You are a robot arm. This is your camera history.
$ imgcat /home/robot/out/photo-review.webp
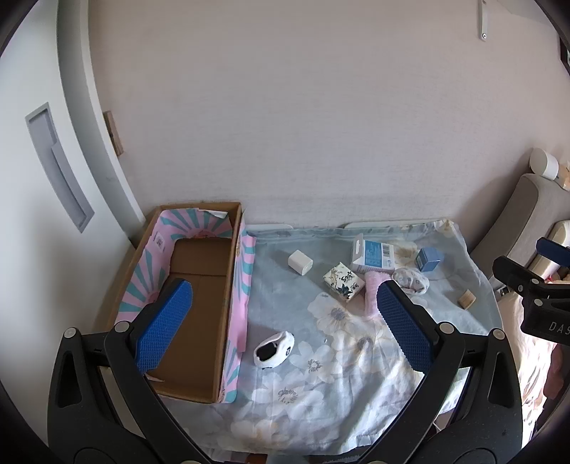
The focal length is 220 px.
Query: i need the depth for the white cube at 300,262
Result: 41.5 centimetres
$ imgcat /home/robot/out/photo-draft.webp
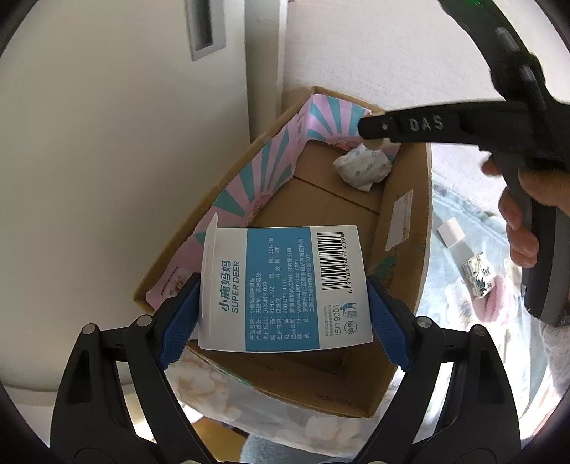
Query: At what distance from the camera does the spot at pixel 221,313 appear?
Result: 9.9 centimetres
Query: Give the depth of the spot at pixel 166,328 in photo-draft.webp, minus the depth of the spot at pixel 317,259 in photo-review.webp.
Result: -37.0 centimetres
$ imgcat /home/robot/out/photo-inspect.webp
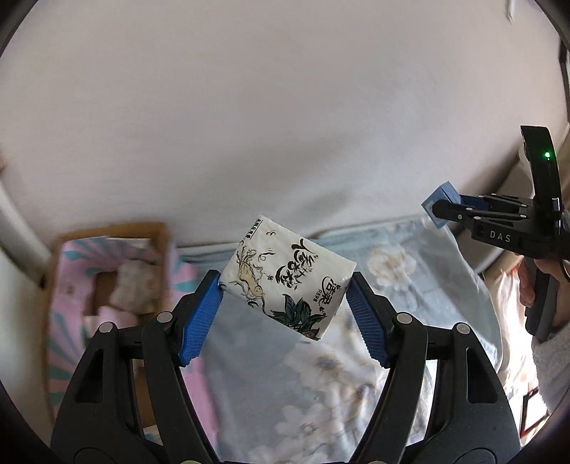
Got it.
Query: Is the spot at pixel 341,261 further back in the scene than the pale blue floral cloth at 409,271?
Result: nope
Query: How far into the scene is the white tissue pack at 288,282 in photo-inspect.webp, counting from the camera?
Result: 10.5 centimetres
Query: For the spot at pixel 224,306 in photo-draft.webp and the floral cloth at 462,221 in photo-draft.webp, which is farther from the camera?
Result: the floral cloth at 462,221 in photo-draft.webp
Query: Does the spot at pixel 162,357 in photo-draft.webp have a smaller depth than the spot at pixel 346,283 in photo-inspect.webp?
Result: yep
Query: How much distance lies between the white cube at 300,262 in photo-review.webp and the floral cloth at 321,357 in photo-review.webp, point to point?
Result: 18.0 centimetres
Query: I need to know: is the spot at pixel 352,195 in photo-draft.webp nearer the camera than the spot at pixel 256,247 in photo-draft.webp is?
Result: nope
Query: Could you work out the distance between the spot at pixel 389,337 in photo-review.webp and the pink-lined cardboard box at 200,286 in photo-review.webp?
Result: 36.4 centimetres
